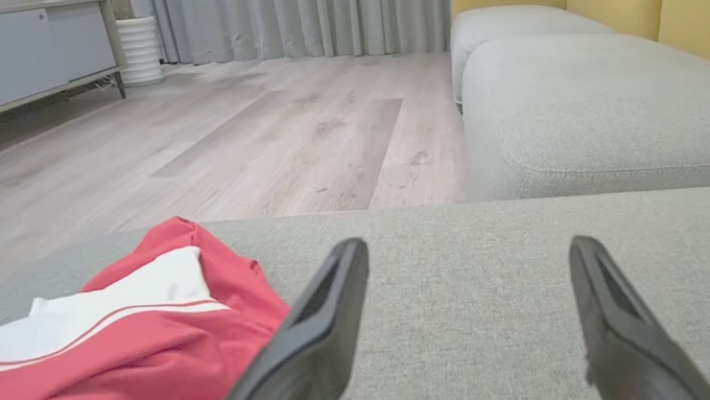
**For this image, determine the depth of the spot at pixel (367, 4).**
11.7 ft

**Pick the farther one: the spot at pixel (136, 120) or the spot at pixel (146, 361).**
the spot at pixel (136, 120)

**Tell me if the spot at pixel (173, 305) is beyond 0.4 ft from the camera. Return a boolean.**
true

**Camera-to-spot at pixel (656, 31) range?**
4.8 ft

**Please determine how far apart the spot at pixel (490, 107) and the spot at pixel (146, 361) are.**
2.5 ft

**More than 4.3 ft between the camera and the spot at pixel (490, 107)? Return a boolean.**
false

